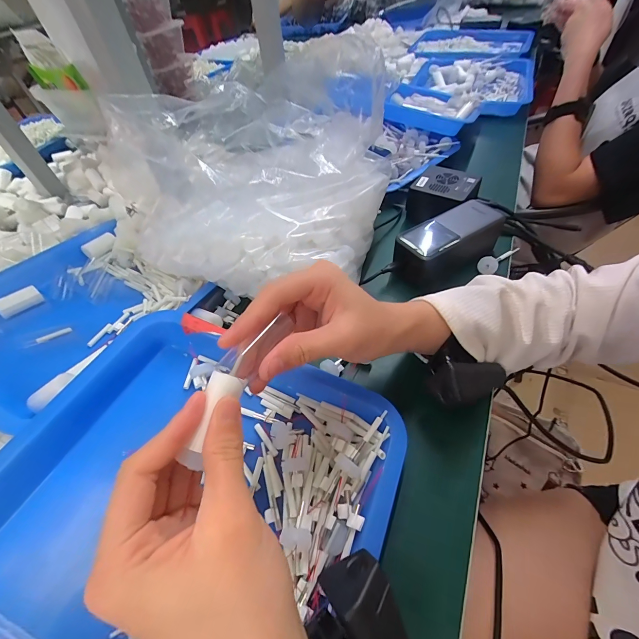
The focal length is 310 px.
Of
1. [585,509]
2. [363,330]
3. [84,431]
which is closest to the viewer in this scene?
[363,330]

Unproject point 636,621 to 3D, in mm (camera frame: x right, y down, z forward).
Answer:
(259, 247, 256)

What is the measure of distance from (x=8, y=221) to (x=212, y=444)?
645 mm

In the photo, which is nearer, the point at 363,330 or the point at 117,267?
the point at 363,330

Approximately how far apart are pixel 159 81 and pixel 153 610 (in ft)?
3.012

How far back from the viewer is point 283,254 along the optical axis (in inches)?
12.63

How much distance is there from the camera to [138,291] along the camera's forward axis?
380mm

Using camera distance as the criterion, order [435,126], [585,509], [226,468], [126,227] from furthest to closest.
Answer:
[435,126], [126,227], [585,509], [226,468]

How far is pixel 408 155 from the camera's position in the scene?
20.49 inches

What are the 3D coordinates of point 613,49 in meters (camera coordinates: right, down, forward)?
(0.936, -0.860, 0.996)

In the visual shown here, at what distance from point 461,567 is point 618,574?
0.557 feet

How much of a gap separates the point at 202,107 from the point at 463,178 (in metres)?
0.345

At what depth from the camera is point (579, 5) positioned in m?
0.570

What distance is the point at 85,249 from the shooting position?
16.15 inches

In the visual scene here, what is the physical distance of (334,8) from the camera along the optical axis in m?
1.443

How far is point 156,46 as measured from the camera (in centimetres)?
65.9

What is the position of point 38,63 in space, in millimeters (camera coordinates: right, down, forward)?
(-505, -459, 561)

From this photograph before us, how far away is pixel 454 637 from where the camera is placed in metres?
0.196

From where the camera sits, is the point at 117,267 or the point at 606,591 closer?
the point at 606,591

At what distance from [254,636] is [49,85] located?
84.8 centimetres

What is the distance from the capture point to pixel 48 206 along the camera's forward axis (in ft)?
1.805

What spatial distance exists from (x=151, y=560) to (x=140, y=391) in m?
0.195

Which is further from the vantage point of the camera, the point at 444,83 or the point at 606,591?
the point at 444,83
